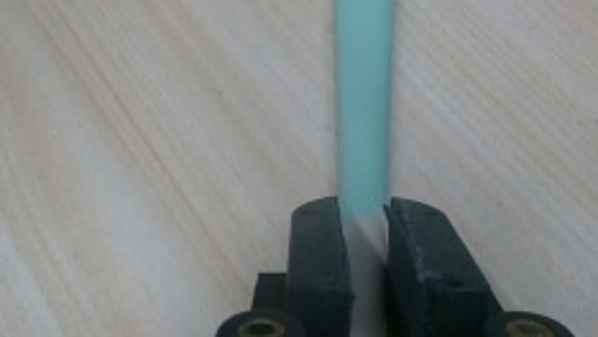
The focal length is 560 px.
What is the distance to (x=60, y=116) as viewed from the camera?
0.438 feet

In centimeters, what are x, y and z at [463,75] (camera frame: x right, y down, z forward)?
(3.8, -2.2, 13.0)

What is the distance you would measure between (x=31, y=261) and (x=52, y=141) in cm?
2.9

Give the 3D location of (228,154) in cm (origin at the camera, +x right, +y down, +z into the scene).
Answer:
(-1.6, -0.3, 12.6)

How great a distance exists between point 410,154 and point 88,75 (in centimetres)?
7.9

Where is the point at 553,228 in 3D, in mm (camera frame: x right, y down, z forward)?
(53, 13, 113)

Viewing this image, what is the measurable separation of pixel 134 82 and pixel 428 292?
0.309 feet

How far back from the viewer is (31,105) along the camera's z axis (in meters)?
0.135

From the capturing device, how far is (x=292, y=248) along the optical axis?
0.265 ft

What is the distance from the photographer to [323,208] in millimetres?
92

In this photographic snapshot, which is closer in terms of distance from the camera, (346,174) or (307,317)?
(307,317)

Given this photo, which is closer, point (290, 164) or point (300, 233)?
point (300, 233)

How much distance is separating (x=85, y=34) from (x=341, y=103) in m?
0.068

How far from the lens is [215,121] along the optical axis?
0.426 feet

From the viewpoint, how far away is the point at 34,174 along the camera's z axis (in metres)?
0.128

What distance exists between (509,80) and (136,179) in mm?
88

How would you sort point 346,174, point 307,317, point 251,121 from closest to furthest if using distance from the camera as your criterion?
point 307,317
point 346,174
point 251,121

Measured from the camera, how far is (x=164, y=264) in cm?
11.6

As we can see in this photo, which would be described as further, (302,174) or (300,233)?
(302,174)

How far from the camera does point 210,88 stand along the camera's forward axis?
5.27 inches

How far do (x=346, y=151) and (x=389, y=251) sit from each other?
0.109ft

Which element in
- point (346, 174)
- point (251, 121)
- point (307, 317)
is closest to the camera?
point (307, 317)

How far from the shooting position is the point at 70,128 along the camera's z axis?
5.20 inches
